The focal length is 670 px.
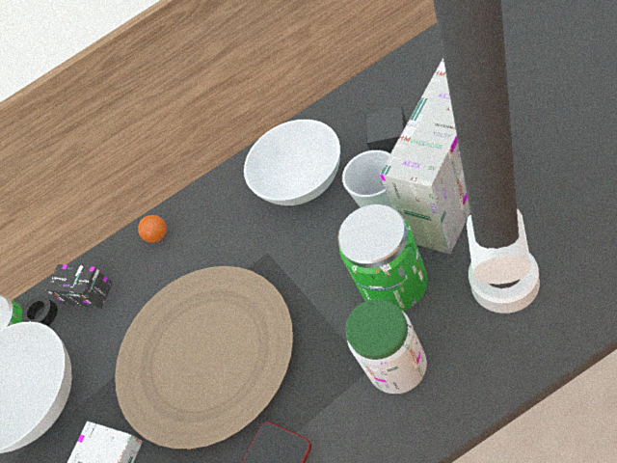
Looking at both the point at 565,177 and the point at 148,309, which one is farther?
the point at 148,309

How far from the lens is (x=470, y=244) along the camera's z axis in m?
0.76

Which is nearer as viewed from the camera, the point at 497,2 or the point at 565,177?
the point at 497,2

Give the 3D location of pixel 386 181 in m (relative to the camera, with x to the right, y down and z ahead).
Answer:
(0.093, -0.059, 0.804)

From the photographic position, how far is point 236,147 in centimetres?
131.4

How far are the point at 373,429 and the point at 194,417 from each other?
235 mm

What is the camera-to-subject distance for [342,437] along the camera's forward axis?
798 mm

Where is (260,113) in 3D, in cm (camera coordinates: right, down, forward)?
(-9.1, -22.6, 128.7)

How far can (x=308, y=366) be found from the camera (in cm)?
86.2

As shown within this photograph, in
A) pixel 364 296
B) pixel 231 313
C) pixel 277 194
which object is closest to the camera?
pixel 364 296

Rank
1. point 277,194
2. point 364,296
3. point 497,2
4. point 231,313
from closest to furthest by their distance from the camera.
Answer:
1. point 497,2
2. point 364,296
3. point 231,313
4. point 277,194

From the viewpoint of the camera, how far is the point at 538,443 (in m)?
1.57

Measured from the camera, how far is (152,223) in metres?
1.03

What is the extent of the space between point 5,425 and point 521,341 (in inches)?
28.09

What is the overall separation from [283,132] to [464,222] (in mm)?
317

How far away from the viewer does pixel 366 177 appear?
0.94 meters

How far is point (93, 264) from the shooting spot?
108.0 cm

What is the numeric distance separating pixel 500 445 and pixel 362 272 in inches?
39.68

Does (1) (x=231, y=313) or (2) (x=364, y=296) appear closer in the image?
(2) (x=364, y=296)

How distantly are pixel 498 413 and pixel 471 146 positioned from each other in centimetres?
33.2

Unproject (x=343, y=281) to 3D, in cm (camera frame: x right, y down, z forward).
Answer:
(4.8, 6.7, 91.4)

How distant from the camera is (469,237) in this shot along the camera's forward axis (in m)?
0.77

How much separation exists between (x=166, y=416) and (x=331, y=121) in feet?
1.70
